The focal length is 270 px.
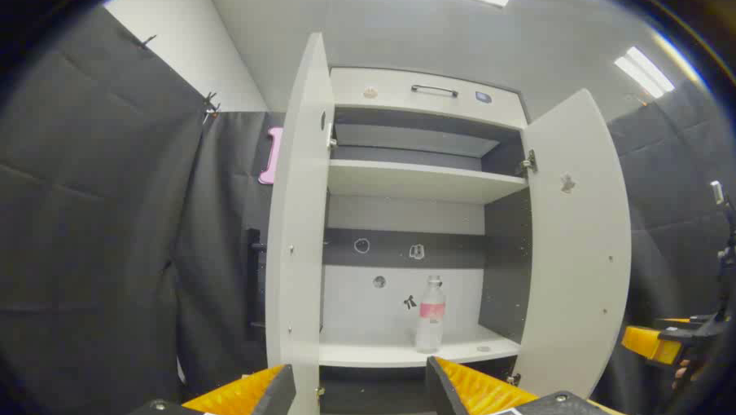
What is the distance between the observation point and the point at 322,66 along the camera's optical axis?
39.0 centimetres

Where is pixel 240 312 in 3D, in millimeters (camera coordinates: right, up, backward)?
(-526, -483, -899)

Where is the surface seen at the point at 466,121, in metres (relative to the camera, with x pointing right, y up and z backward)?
(0.253, 0.257, -0.607)

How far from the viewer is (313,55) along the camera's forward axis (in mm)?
329

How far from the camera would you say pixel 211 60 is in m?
1.571

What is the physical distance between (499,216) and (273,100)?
10.486 ft

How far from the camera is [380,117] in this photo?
0.634 metres

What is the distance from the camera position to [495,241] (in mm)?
720

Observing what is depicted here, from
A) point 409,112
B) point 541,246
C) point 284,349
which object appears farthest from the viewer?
point 409,112

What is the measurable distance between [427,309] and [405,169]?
34.8 cm

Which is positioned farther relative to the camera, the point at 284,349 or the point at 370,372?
the point at 370,372

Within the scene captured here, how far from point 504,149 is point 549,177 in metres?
0.241

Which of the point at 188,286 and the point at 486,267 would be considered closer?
the point at 486,267

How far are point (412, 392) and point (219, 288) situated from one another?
859 millimetres

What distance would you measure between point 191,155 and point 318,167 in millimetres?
1005

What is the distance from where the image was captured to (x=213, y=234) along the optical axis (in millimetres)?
970

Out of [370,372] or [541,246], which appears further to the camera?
[370,372]

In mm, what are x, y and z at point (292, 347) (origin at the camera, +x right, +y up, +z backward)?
(-88, -185, -255)

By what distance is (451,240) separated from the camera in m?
0.783

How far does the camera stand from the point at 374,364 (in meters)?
0.438

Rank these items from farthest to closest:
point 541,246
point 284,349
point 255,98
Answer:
point 255,98 → point 541,246 → point 284,349

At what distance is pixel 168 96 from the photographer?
844mm

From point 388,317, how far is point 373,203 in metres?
0.400
